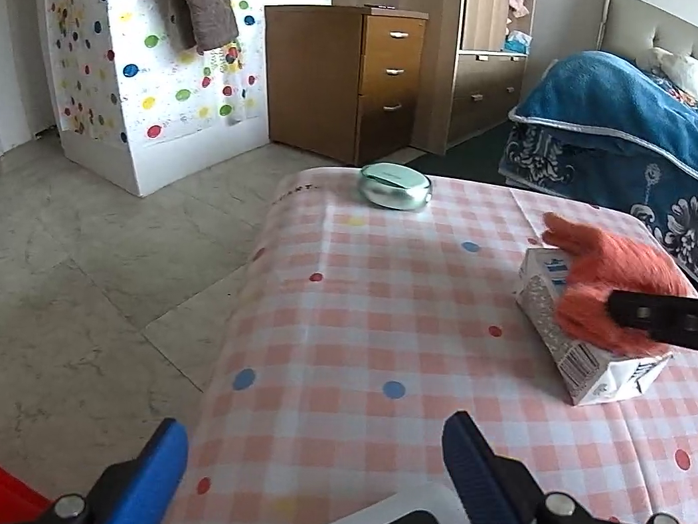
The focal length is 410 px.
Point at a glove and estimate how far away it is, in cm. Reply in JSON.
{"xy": [601, 284], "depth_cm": 18.3}
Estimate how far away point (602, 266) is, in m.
0.183
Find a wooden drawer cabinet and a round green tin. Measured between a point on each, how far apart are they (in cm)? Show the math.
Wooden drawer cabinet: pixel (349, 78), depth ≈ 116.0 cm
Round green tin: pixel (396, 185), depth ≈ 32.9 cm
Gap across the image ≈ 67.5 cm
Depth gap = 116.0 - 32.9 = 83.1 cm
Total distance = √(gap across the image² + depth gap²) = √(67.5² + 83.1²) = 107.1 cm
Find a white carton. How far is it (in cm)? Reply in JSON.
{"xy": [590, 360], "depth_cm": 17.6}
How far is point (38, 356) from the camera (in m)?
0.756
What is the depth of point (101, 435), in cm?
63.7
